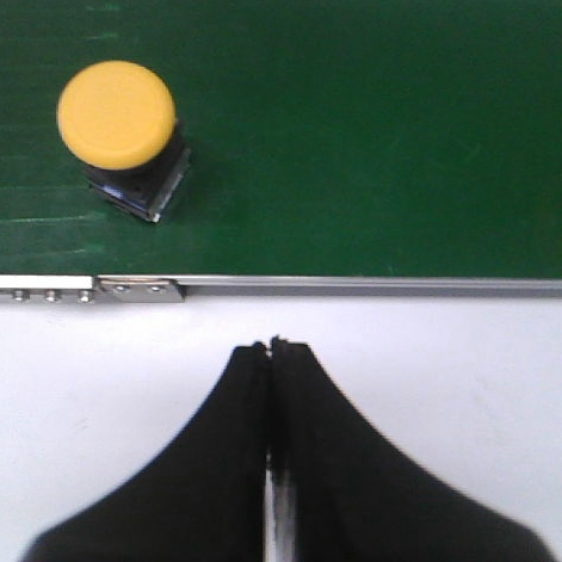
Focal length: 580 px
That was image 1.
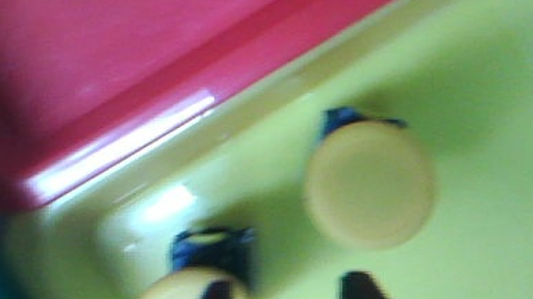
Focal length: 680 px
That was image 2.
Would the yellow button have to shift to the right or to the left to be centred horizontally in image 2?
Left.

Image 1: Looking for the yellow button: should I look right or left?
Left.

